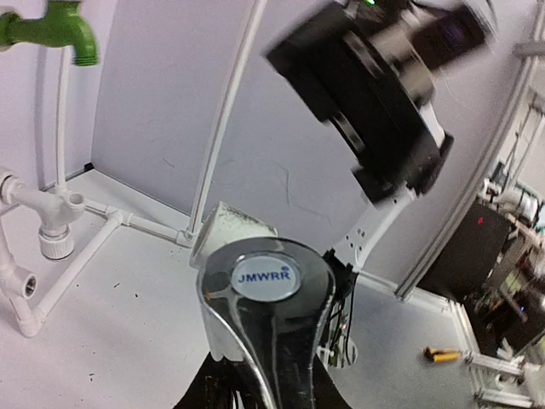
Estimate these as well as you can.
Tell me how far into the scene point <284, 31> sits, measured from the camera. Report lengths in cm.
57.3 centimeters
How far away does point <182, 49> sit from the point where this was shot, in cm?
64.2 centimeters
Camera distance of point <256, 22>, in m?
0.440 meters
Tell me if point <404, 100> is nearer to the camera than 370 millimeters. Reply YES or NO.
YES
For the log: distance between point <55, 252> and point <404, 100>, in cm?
32.4 centimeters
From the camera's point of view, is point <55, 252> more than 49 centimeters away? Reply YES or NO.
NO
